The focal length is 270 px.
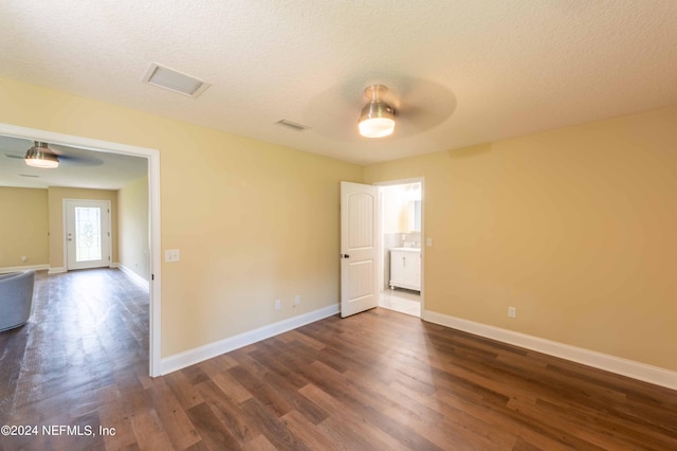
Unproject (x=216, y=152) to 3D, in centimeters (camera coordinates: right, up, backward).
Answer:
(-135, 80, -295)

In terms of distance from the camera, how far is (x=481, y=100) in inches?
87.0

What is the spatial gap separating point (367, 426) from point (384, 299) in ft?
10.7

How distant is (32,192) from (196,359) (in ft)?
29.2

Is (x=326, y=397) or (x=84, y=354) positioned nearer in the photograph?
(x=326, y=397)

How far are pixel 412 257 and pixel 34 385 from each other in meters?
5.18

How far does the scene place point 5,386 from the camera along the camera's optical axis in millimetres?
2307

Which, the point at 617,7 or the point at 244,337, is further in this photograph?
the point at 244,337

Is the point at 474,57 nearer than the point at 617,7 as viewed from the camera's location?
No

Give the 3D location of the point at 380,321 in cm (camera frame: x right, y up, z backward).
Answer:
(62, -142, -396)

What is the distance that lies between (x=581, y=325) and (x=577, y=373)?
0.48 meters

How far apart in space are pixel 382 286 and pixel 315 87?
15.0 ft

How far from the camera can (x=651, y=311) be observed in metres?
2.45

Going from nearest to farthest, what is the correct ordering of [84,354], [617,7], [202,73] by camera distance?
1. [617,7]
2. [202,73]
3. [84,354]

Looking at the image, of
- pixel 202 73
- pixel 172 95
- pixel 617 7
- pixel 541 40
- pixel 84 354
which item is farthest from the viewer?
pixel 84 354

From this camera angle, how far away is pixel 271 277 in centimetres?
347

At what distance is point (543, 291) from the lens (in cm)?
299

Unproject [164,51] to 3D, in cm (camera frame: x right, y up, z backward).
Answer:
(-105, 105, -160)

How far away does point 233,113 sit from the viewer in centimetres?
250

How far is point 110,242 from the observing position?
27.1ft

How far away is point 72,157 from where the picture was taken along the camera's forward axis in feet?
13.8

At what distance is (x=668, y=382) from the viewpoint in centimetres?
235

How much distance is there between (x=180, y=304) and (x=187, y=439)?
1.27m
